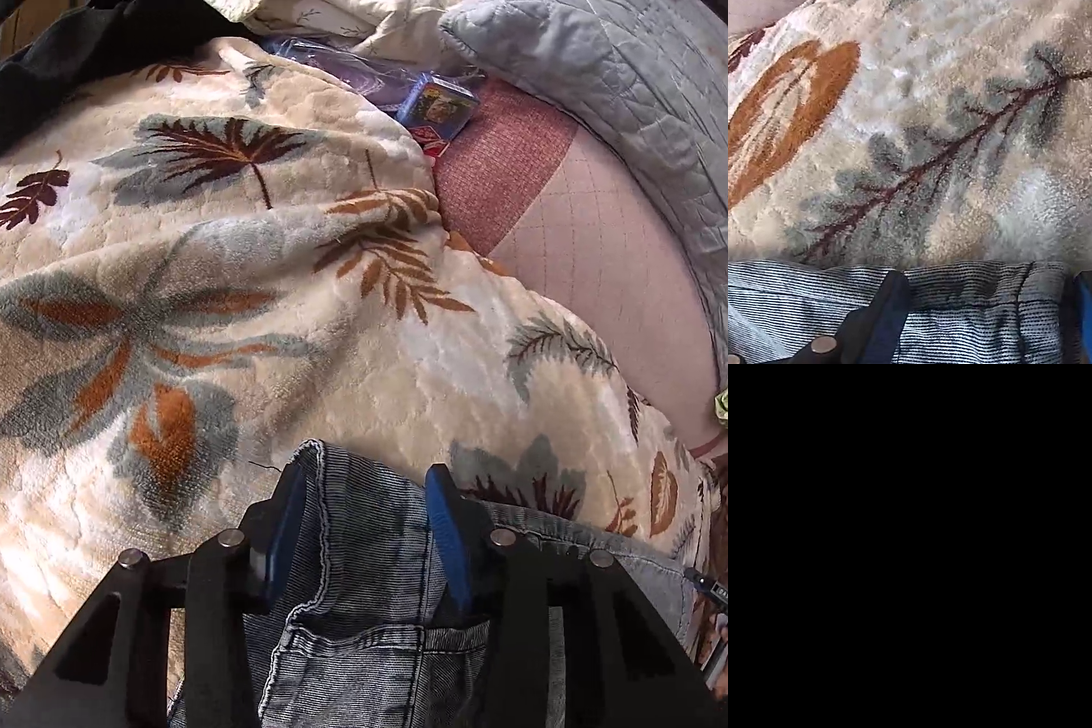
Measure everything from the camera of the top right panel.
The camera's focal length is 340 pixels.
Tell me the distance from the viewpoint to pixel (x=867, y=349).
1: 73 mm
2: 51 mm
3: 36 mm

1

how far is pixel (x=867, y=349) from pixel (x=853, y=331) in real life
In millimeters, please.

7 mm

Estimate the camera's range to pixel (x=1062, y=127).
1: 73 mm
2: 218 mm
3: 126 mm

3

For this image, determine the depth of pixel (x=1047, y=59).
1: 430 mm
2: 81 mm
3: 246 mm
4: 141 mm

4

pixel (x=835, y=35) further than 320 mm from cam
1: Yes
2: No

2

I'm trying to figure out if pixel (x=934, y=23) or pixel (x=853, y=331) is closer to the camera. Which?
1: pixel (x=934, y=23)
2: pixel (x=853, y=331)

2

Depth of pixel (x=1042, y=309) from the viewer?
1: 830 mm
2: 191 mm
3: 398 mm
4: 91 mm

4

Estimate the distance that separates pixel (x=934, y=23) and pixel (x=1062, y=127).
1: 168 mm
2: 66 mm
3: 270 mm
4: 105 mm

4

